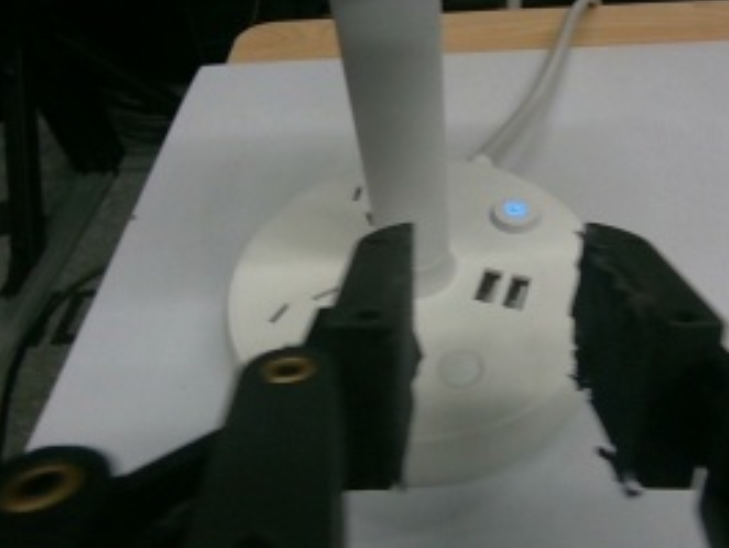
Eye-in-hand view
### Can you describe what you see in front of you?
A white device with a round base and an upright post stands on a white surface, with a cable running off behind it. The base has sockets, two USB ports and a button lit in blue. Dark gripper fingers reach in from the bottom and right, and the area to the left of the table is dark.

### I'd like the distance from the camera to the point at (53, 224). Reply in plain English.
The camera is separated from the point at (53, 224) by 1247mm.

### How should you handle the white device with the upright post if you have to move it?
Move it slowly and keep it upright, taking care not to pull on its attached cable.

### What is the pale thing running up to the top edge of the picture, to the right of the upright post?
A power cable

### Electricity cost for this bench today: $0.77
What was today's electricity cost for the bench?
$0.77

